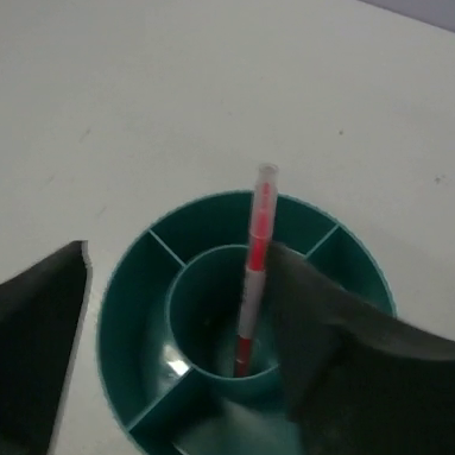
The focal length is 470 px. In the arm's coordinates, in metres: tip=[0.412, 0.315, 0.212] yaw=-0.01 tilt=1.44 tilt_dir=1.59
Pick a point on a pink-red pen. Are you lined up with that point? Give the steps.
Pink-red pen: pixel (253, 269)
Spot straight below the gripper: (239, 374)
Error right in the picture ≈ 0.021 m
Error up in the picture ≈ 0.021 m
Picture right, in the arm's axes = (cos(yaw), sin(yaw)) = (cos(-0.01), sin(-0.01)) = (1.000, -0.010)
Picture up, in the arm's axes = (-sin(yaw), cos(yaw)) = (0.010, 1.000)
Move = error right × picture right + error up × picture up = 0.021 × (1.000, -0.010) + 0.021 × (0.010, 1.000) = (0.021, 0.021) m
Goal = tip + move = (0.412, 0.315) + (0.021, 0.021) = (0.433, 0.336) m
Length of the move = √(0.021² + 0.021²) = 0.030 m
Lined up (within 0.02 m)? 0.030 ≥ 0.02, so no
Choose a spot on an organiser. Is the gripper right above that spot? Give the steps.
Organiser: pixel (139, 304)
Spot straight below the gripper: (239, 374)
Error right in the picture ≈ -0.052 m
Error up in the picture ≈ 0.029 m
Picture right, in the arm's axes = (cos(yaw), sin(yaw)) = (cos(-0.01), sin(-0.01)) = (1.000, -0.010)
Picture up, in the arm's axes = (-sin(yaw), cos(yaw)) = (0.010, 1.000)
Move = error right × picture right + error up × picture up = -0.052 × (1.000, -0.010) + 0.029 × (0.010, 1.000) = (-0.052, 0.030) m
Goal = tip + move = (0.412, 0.315) + (-0.052, 0.030) = (0.360, 0.345) m
Length of the move = √((-0.052)² + 0.030²) = 0.060 m
Lined up (within 0.02 m)? 0.060 ≥ 0.02, so no
